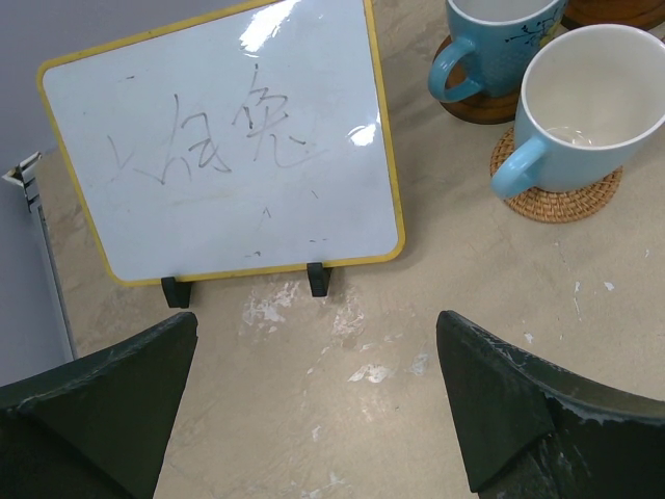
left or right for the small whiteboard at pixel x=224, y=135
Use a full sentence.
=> From the hand's current position, the small whiteboard is to the left.
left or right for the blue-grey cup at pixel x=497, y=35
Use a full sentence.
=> From the hand's current position, the blue-grey cup at pixel x=497, y=35 is to the right.
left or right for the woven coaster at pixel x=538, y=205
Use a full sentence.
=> From the hand's current position, the woven coaster at pixel x=538, y=205 is to the right.
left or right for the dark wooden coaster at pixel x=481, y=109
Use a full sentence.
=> From the hand's current position, the dark wooden coaster at pixel x=481, y=109 is to the right.
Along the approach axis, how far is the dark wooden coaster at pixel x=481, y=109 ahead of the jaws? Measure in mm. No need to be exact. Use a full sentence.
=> The fingertips would draw even with the dark wooden coaster at pixel x=481, y=109 after a forward move of 254 mm.
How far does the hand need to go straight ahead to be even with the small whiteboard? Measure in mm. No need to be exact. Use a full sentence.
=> Moving straight along its axis, the tool tip reaches the level of the small whiteboard after 214 mm.
